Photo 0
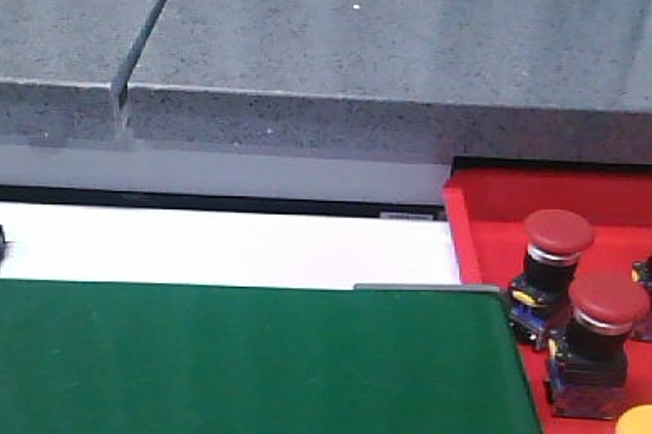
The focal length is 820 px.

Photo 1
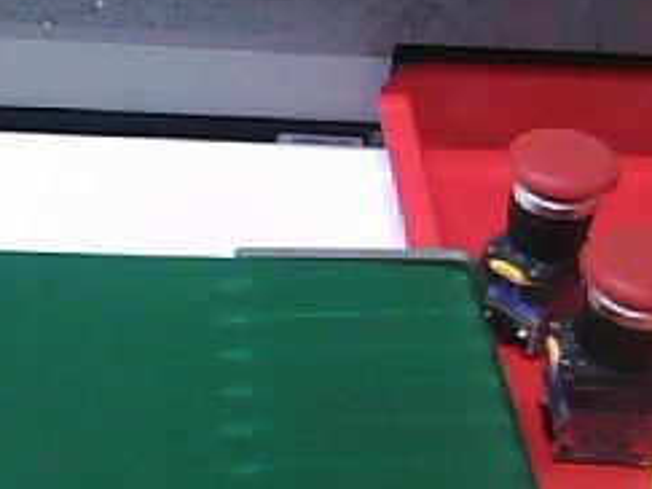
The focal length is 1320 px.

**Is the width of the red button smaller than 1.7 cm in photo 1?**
No

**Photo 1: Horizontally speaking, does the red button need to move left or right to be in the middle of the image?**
Left

